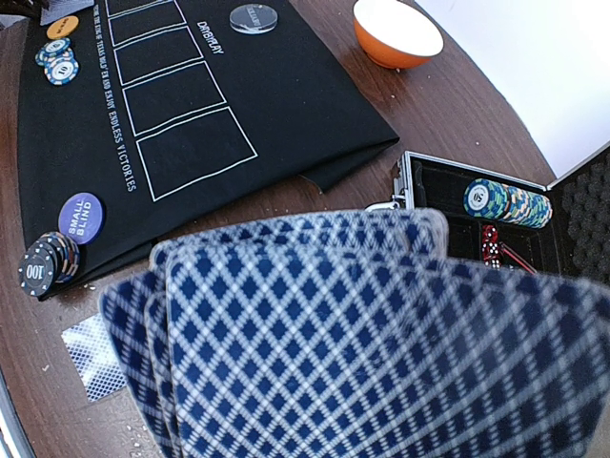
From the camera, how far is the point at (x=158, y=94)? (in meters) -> I'd estimate 0.284 m.
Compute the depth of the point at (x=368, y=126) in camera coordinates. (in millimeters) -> 301 mm or so.
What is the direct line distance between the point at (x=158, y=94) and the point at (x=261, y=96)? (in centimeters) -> Estimated: 10.6 cm.
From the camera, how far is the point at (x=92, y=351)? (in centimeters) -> That's 20.2 cm.
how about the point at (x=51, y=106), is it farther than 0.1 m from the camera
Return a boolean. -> true
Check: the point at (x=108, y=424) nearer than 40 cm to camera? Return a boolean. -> true
